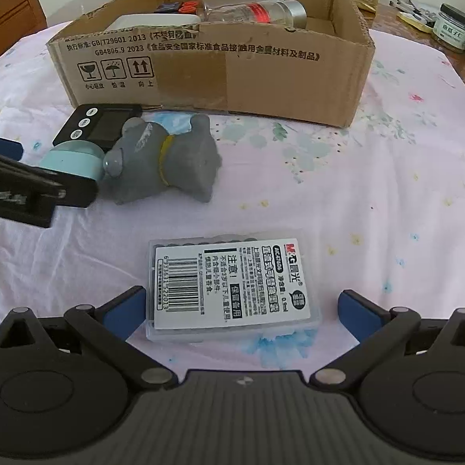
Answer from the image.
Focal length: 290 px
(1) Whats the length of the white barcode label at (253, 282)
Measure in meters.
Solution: 0.08
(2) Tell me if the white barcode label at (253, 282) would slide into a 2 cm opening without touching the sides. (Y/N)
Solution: N
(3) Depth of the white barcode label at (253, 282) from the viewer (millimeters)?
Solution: 146
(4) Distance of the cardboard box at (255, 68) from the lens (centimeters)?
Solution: 18
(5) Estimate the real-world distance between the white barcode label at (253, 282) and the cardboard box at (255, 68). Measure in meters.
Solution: 0.14
